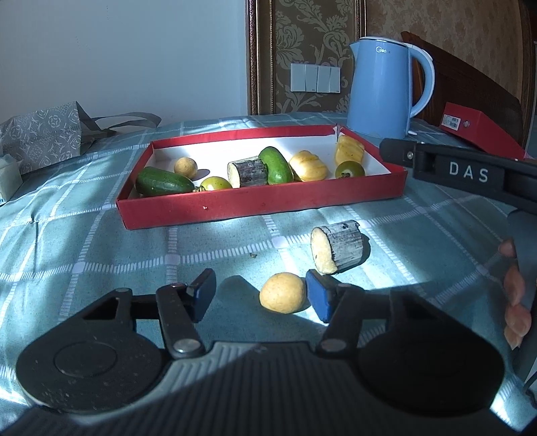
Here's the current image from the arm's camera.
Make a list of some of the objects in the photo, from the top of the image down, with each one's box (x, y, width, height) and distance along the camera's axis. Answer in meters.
1. blue electric kettle: [347, 37, 88, 102]; 0.459 m
2. red cardboard box: [116, 125, 291, 105]; 0.367 m
3. yellow ridged fruit: [335, 134, 29, 31]; 0.308 m
4. green cucumber: [258, 146, 36, 39]; 0.265 m
5. yellow ridged fruit: [289, 150, 40, 31]; 0.289 m
6. sugarcane piece: [227, 157, 41, 31]; 0.259 m
7. yellow round fruit: [174, 157, 24, 22]; 0.288 m
8. green round fruit: [335, 161, 30, 17]; 0.265 m
9. green cucumber: [136, 167, 59, 30]; 0.247 m
10. green round fruit: [199, 176, 33, 15]; 0.227 m
11. sugarcane piece: [311, 220, 52, 54]; 0.162 m
12. yellow round fruit: [259, 272, 47, 42]; 0.143 m

